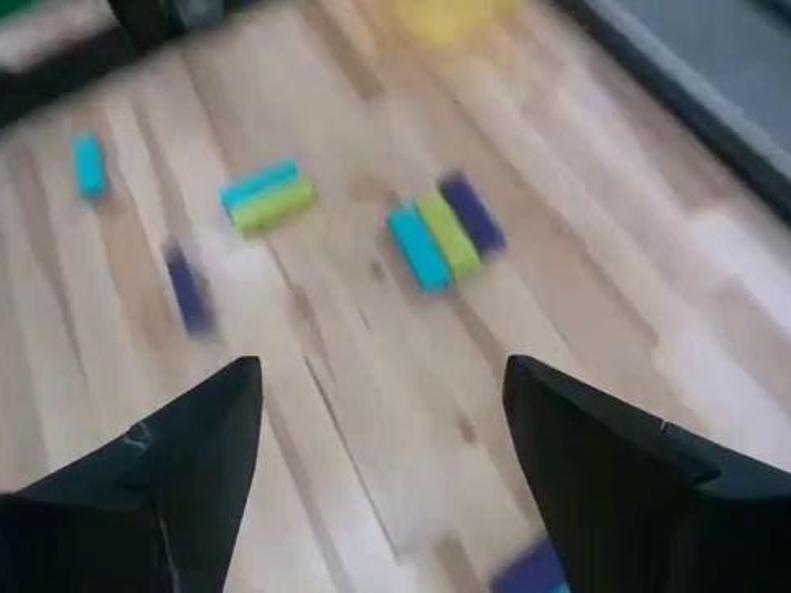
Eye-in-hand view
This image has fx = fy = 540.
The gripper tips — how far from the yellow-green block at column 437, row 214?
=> It's 13.4 inches.
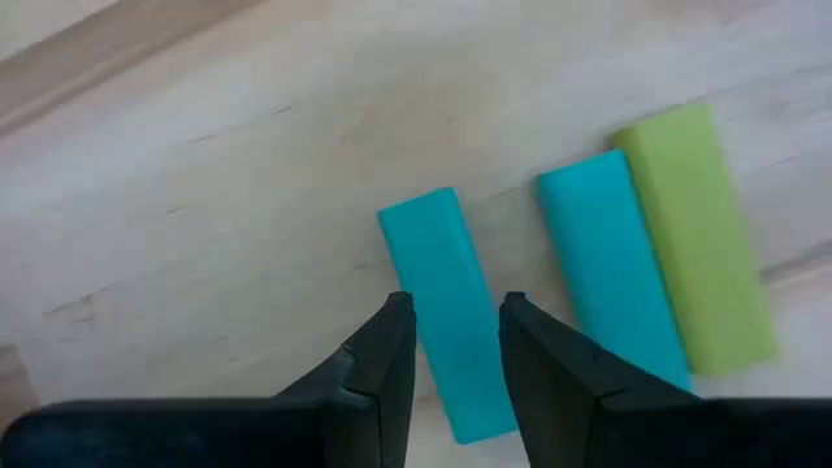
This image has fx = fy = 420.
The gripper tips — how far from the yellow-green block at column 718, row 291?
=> It's 3.0 inches.
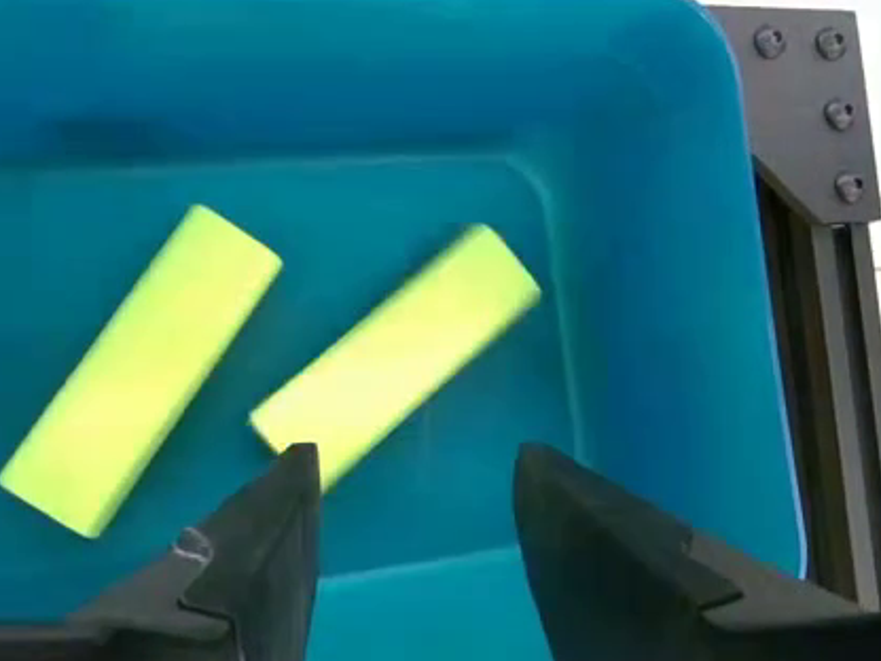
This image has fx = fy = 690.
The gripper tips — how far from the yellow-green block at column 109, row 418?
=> It's 3.2 inches.
